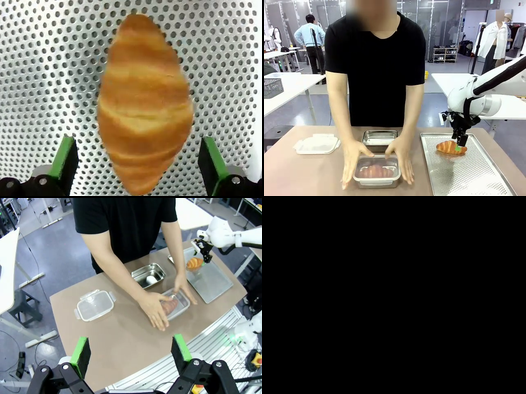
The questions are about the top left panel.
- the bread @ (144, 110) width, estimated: 0.063 meters
